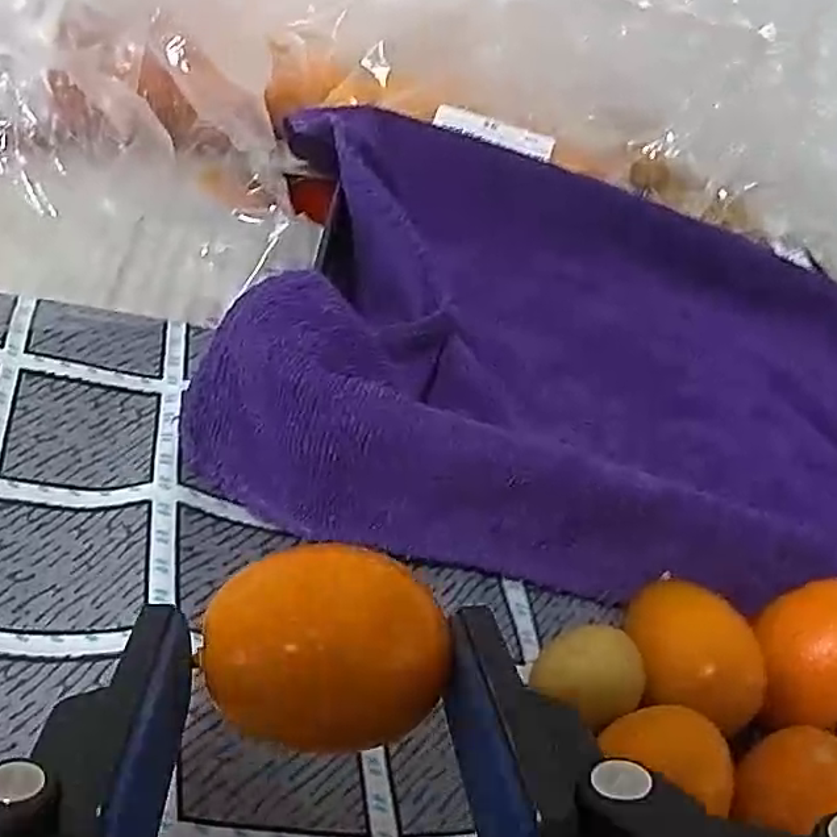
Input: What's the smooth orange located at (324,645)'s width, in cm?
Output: 3.4 cm
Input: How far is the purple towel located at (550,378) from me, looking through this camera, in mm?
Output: 253 mm
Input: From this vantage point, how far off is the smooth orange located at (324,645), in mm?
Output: 103 mm
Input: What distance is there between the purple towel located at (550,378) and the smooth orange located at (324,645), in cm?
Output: 17.2 cm
